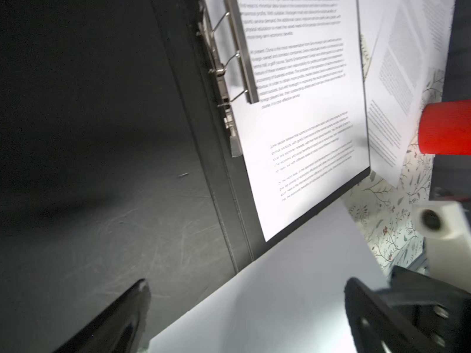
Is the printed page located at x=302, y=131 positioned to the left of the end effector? nope
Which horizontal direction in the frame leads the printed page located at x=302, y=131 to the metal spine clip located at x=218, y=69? left
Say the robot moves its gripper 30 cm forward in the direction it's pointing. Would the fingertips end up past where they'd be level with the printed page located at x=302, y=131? yep
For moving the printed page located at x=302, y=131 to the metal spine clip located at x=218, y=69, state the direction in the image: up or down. up
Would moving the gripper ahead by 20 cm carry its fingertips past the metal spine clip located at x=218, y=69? yep
